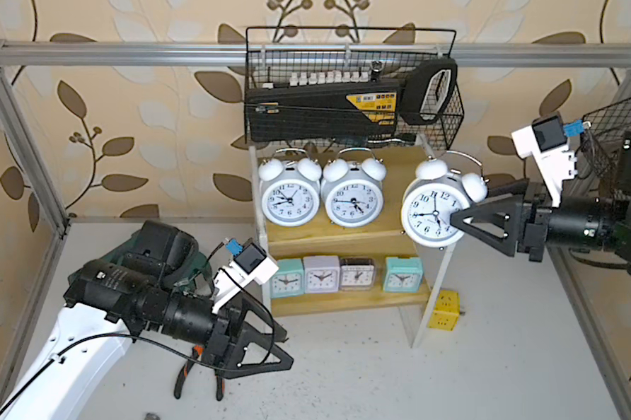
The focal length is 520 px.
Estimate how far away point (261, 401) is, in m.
0.942
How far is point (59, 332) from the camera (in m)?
0.487
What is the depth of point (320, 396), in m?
0.951
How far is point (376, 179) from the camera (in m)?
0.698
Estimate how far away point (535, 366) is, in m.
0.984
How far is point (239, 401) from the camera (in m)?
0.945
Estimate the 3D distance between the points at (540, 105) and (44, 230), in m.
1.106
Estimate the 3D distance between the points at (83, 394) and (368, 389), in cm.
62.1
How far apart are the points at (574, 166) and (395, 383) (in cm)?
53.9
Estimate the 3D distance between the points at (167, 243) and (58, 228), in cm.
79.0
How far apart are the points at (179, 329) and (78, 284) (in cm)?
12.7
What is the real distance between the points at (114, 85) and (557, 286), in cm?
100.4
